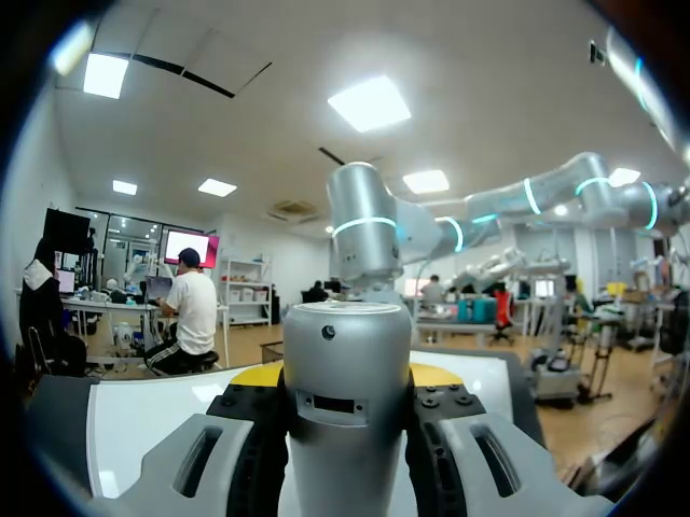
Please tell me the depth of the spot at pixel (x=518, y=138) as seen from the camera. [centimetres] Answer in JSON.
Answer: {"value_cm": 178.0}
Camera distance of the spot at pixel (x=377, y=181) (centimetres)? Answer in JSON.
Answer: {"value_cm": 34.0}
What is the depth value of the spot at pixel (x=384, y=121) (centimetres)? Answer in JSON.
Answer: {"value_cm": 191.0}
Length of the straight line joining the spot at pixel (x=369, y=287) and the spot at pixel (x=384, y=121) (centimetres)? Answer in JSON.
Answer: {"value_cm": 219.2}
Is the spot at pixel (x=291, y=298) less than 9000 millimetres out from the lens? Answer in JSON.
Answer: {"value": true}
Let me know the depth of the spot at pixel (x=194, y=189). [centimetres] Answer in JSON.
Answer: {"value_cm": 331.2}
